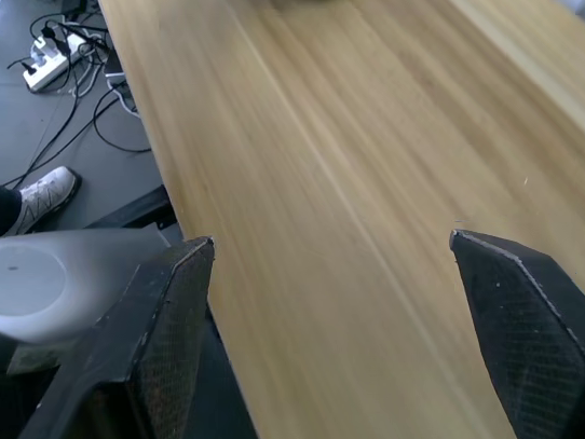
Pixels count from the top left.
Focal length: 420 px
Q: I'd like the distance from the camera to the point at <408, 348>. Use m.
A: I'd say 0.224 meters.
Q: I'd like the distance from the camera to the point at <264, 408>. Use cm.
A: Roughly 23.2 centimeters.
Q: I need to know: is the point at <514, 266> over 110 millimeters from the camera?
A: no
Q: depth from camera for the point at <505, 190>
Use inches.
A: Looks like 9.7 inches.
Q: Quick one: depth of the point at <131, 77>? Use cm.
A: About 36.1 centimeters.
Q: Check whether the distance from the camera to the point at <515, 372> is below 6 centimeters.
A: no
